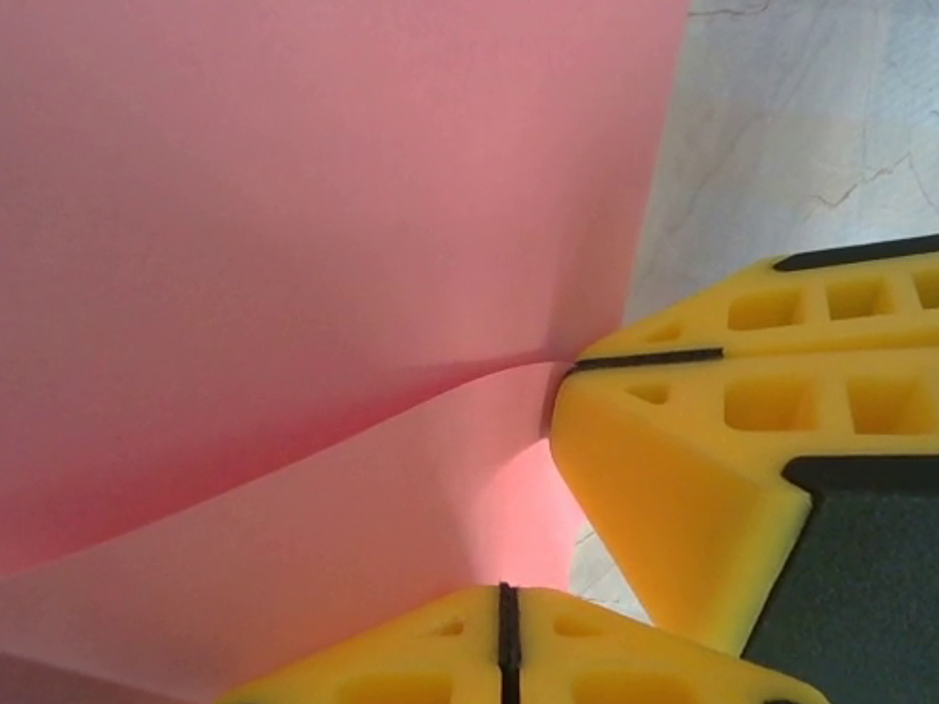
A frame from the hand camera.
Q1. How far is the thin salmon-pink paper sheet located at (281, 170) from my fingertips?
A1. 6.1 centimetres

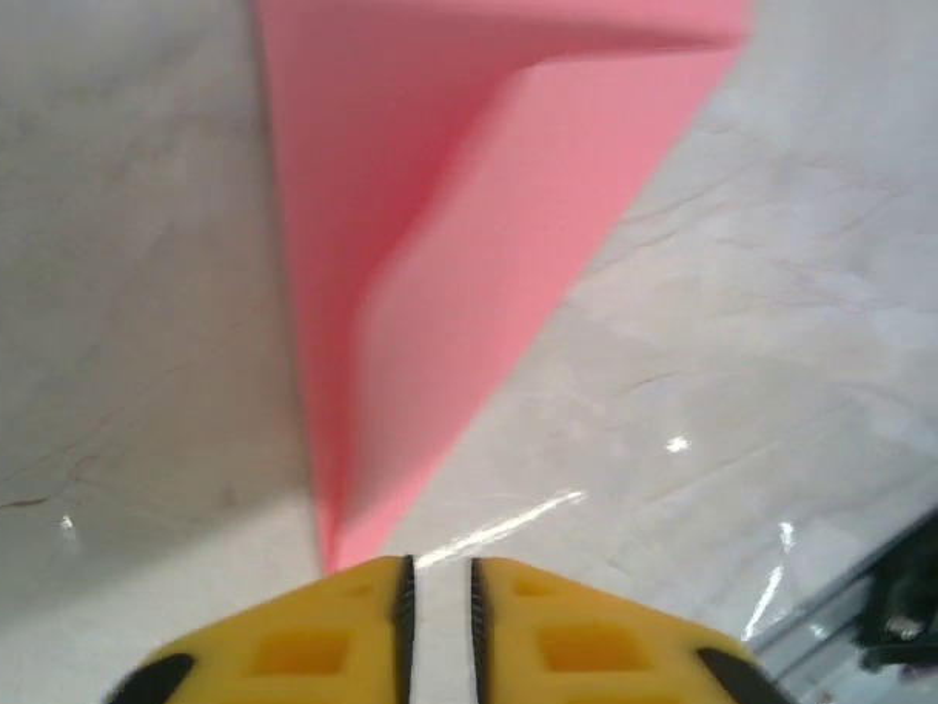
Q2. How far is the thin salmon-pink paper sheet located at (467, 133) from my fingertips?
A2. 7.3 centimetres

